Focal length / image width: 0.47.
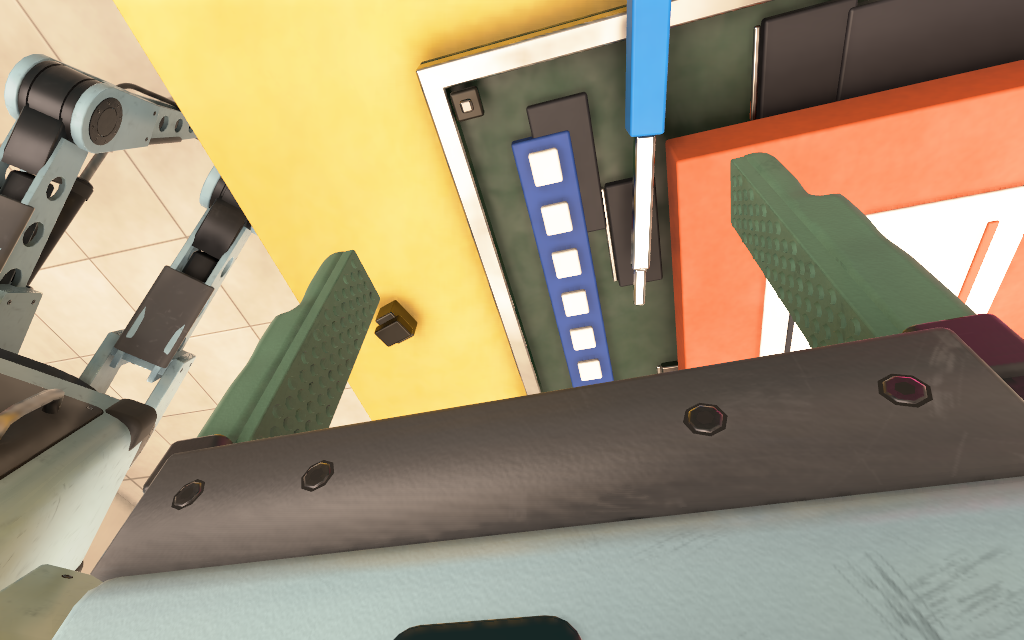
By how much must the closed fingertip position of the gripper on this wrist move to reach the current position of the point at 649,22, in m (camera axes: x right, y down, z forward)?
(0.065, -0.130, 0.112)

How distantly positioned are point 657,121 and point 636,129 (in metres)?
0.012

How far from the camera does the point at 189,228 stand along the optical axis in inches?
49.80

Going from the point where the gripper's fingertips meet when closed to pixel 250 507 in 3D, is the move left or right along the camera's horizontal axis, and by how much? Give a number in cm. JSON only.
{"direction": "left", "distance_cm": 4.2}

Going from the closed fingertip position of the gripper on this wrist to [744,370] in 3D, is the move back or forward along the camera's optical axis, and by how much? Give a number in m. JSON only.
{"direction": "back", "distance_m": 0.089}

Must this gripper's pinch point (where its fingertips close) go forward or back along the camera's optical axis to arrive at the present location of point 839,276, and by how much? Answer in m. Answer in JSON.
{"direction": "back", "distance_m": 0.062}

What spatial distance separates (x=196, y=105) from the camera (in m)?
0.349

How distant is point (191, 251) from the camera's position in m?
0.730

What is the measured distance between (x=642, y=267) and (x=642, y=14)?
0.490ft

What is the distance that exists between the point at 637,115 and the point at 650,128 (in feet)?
0.036

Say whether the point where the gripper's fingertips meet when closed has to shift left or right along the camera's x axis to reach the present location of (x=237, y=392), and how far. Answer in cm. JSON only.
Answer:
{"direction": "left", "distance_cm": 6.8}

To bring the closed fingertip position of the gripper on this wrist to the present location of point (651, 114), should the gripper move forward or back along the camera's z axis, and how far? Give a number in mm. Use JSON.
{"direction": "forward", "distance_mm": 136}

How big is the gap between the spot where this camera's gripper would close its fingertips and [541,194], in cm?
22.0

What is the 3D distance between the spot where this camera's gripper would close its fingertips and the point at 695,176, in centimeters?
18.8

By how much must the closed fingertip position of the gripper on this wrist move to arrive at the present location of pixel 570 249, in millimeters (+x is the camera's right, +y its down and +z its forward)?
(38, -29, 234)

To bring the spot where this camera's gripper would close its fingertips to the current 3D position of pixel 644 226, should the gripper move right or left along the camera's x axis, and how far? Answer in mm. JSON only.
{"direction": "right", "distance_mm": 79}

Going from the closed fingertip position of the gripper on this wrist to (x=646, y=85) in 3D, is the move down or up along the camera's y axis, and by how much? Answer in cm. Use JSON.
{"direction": "up", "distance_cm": 10.5}

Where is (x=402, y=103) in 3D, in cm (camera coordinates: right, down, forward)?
(-7.5, -14.8, 34.4)

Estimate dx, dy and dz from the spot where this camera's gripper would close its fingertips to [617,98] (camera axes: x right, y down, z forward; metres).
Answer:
(0.061, -0.118, 0.174)

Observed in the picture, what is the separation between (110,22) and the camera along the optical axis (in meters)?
0.984
